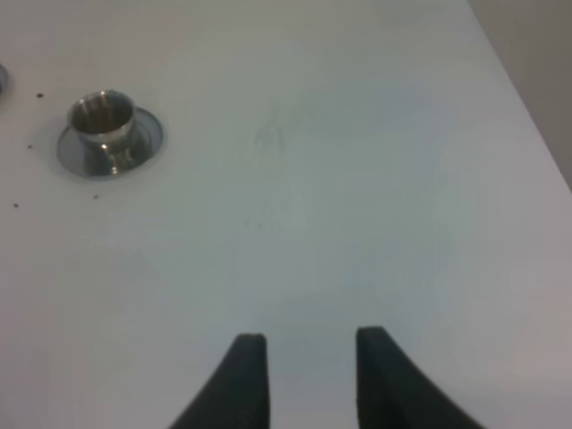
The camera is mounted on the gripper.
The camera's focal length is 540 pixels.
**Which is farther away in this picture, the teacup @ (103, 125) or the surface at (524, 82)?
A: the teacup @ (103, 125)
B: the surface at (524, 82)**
B

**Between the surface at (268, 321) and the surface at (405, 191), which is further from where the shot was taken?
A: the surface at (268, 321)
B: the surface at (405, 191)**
B

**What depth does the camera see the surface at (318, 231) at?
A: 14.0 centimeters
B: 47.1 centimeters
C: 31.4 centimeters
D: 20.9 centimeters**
B

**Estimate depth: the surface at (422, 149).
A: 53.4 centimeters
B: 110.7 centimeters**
A

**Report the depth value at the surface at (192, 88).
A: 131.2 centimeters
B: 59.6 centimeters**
B

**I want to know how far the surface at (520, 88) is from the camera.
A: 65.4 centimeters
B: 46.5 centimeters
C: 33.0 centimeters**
A

